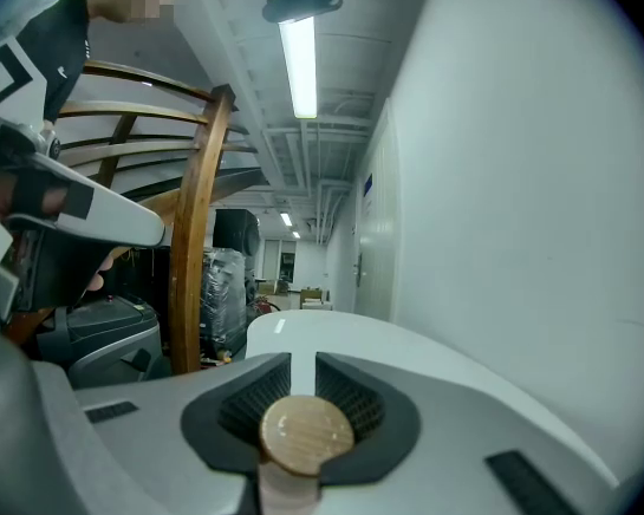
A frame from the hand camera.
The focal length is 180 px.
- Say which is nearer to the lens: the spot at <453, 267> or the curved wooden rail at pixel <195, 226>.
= spot at <453, 267>
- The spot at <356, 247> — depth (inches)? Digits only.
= 66.5
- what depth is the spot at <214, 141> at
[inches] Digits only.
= 34.5
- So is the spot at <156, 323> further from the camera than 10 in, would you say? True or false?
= True
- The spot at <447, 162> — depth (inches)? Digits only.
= 19.5
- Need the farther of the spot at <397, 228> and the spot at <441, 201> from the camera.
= spot at <397, 228>
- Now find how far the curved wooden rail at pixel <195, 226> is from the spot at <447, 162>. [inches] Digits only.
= 44.5
